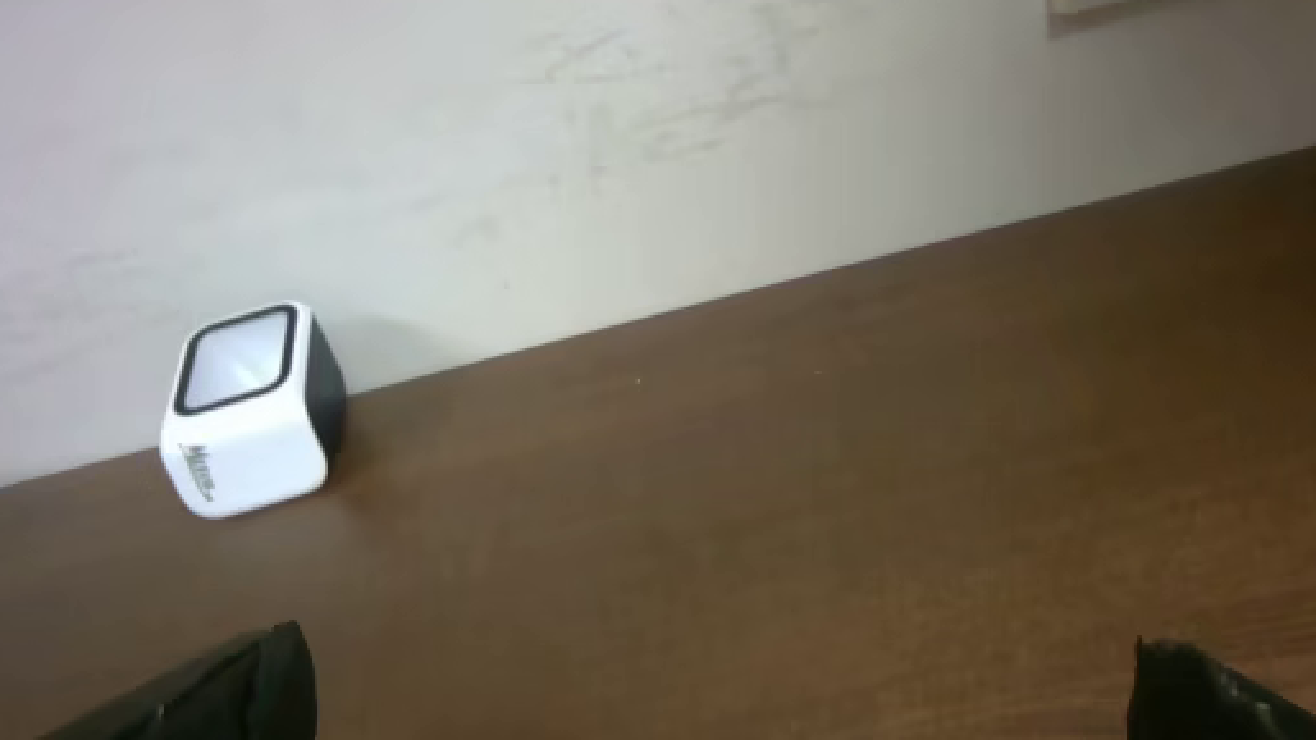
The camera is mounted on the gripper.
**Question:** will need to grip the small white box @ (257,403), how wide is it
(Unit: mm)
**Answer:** 115

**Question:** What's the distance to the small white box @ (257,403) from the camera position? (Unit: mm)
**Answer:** 497

